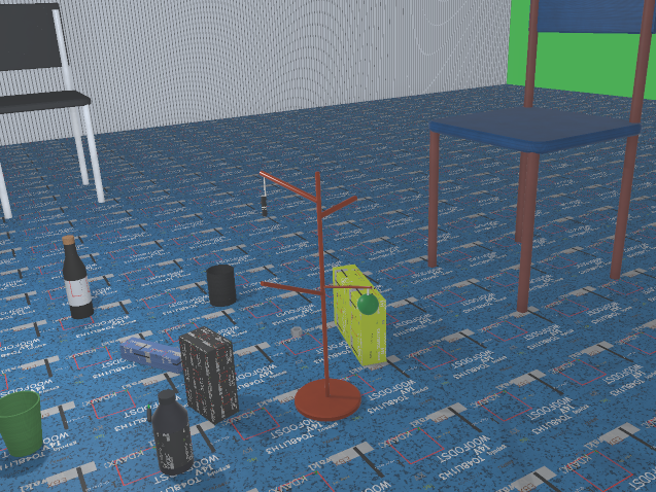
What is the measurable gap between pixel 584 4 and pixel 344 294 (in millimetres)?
1071

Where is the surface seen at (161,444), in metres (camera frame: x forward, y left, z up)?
(1.117, 0.295, -0.351)

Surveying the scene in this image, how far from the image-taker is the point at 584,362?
56.34 inches

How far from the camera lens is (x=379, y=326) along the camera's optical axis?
1.431 metres

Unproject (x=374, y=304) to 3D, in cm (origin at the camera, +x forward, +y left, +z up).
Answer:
(114.0, -8.4, -10.6)

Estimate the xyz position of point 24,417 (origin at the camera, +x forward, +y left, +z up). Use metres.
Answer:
(1.171, 0.563, -0.318)

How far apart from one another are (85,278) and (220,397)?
26.59 inches

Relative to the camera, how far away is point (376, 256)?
2.083 metres

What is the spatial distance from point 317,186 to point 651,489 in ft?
2.535

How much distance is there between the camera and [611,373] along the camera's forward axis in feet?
4.553

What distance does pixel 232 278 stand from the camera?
1.770 metres

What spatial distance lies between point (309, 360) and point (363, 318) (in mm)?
180

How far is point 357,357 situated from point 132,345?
1.775 ft

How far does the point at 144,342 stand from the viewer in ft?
4.997

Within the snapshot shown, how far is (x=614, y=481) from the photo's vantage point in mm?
1080

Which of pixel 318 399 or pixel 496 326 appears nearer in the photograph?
pixel 318 399

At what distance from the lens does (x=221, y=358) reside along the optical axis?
4.079ft

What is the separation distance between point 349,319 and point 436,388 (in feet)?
0.879

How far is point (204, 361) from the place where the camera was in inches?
48.25

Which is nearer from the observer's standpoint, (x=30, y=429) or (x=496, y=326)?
(x=30, y=429)
